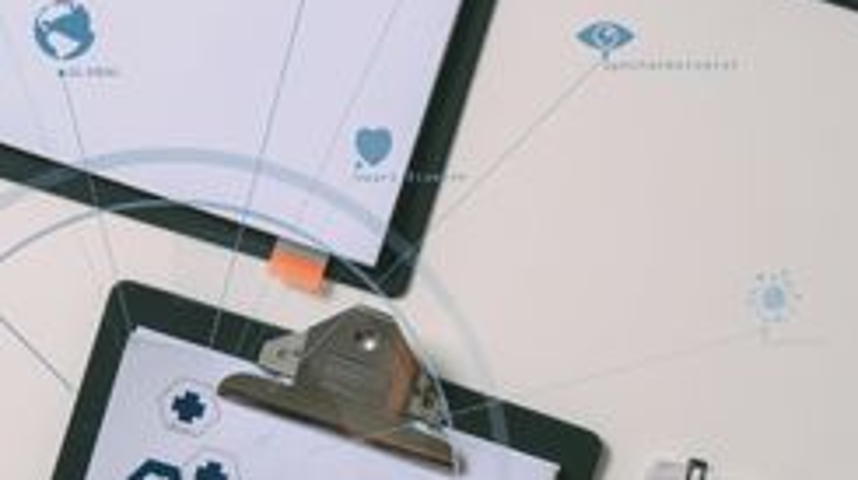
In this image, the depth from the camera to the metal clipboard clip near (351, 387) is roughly 0.870m.
